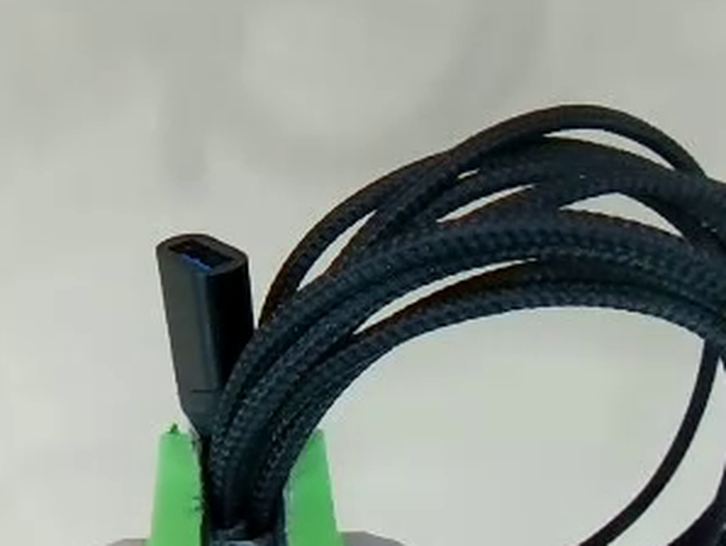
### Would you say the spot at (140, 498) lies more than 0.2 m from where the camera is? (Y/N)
Y.

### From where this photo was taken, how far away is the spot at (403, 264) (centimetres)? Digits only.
13.0

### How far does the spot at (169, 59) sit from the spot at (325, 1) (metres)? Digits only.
0.053

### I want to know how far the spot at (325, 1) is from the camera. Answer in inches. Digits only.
10.6

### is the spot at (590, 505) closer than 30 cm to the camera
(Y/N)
N.

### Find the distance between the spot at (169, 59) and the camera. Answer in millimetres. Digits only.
263

